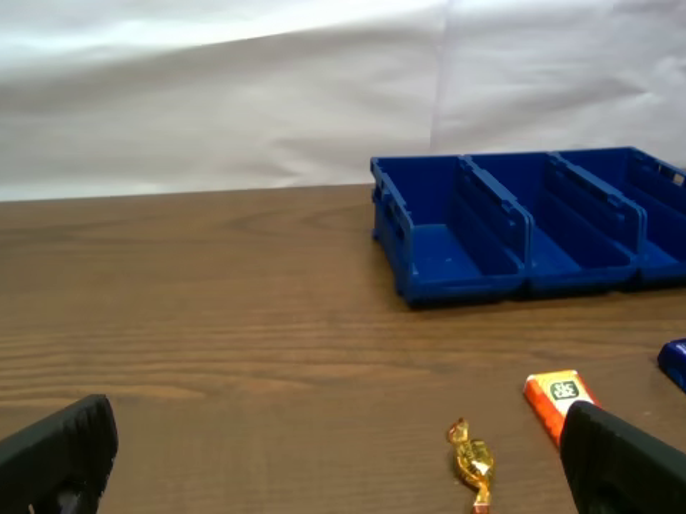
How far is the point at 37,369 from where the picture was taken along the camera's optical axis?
1.080ft

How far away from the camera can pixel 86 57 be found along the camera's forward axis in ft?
1.636

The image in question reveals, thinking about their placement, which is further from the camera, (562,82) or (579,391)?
(562,82)

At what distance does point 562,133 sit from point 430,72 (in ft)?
0.675

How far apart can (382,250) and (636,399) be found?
0.817ft

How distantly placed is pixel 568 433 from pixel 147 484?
0.244 m

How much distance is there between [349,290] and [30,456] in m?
0.349

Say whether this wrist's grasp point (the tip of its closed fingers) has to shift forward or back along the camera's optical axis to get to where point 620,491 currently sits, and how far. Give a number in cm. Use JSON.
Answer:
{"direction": "back", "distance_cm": 2.3}

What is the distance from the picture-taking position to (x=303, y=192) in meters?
0.602

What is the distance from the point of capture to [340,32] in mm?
512

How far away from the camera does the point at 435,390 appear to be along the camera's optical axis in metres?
0.320

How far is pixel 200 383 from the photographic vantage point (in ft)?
1.054

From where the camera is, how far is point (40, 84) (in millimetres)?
506

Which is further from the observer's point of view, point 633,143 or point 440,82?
point 633,143

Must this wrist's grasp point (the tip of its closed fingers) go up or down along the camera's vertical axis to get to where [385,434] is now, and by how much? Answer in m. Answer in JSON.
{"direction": "down", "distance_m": 0.075}

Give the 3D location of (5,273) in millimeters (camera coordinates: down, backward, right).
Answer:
(16, -433, -326)

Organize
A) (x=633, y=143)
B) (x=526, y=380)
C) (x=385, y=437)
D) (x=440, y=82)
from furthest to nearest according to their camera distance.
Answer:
(x=633, y=143) > (x=440, y=82) > (x=526, y=380) > (x=385, y=437)

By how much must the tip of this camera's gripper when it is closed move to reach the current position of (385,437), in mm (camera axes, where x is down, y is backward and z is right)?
(76, -190, 29)

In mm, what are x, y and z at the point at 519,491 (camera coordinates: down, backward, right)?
(130, -258, 98)

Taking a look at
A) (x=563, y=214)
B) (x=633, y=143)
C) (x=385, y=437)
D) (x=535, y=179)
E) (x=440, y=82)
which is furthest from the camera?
(x=633, y=143)

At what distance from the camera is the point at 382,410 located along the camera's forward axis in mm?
304

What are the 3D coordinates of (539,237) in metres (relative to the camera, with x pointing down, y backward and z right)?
(-0.021, -0.497, 0.208)

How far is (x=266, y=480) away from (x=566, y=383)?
20.2 cm

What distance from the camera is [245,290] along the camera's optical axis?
0.416 metres

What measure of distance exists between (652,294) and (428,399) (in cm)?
25.2

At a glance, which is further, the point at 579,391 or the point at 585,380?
the point at 585,380

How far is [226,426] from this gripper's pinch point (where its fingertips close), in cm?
21.9
